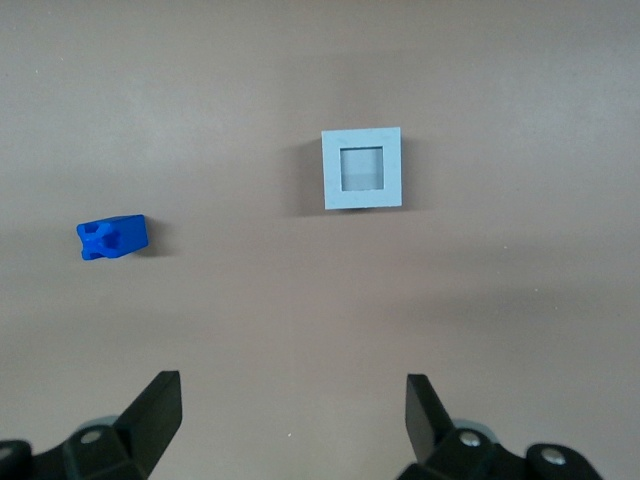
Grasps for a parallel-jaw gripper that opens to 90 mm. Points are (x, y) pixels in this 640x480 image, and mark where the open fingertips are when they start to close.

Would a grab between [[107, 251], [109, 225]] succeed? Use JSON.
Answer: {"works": false, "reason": "too_narrow"}

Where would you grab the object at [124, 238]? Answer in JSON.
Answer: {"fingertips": [[104, 263], [112, 212]]}

